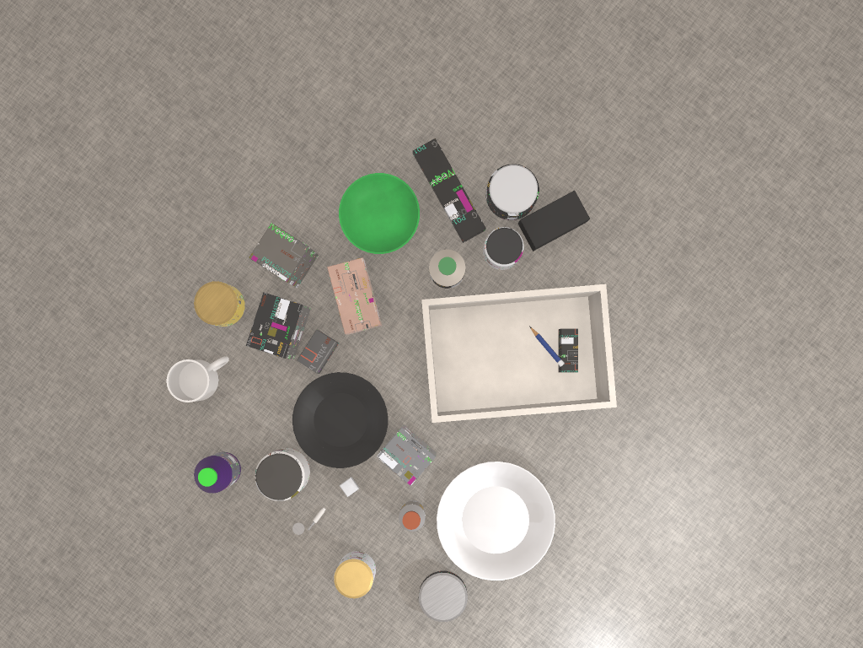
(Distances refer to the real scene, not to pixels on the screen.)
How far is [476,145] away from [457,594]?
2.572 feet

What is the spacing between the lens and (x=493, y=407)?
277.2cm

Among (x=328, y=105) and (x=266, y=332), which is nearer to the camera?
(x=266, y=332)

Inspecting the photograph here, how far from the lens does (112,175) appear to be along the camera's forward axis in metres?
2.82

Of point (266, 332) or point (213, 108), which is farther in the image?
point (213, 108)

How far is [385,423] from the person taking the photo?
2786 mm

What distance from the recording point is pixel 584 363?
2801mm

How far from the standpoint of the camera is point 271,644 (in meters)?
2.79

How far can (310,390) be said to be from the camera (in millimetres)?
2791

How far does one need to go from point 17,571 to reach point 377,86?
106.2cm

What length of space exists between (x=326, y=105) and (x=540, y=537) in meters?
0.84

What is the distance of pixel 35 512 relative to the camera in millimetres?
2804

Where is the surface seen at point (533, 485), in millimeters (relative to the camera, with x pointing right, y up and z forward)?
(177, -281, 2782)

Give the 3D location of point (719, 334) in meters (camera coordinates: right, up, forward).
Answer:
(0.505, -0.019, 2.804)

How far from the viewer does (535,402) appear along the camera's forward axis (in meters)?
2.80

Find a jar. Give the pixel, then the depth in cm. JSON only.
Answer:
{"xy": [511, 191], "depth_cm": 270.6}

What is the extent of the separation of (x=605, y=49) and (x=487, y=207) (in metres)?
0.35
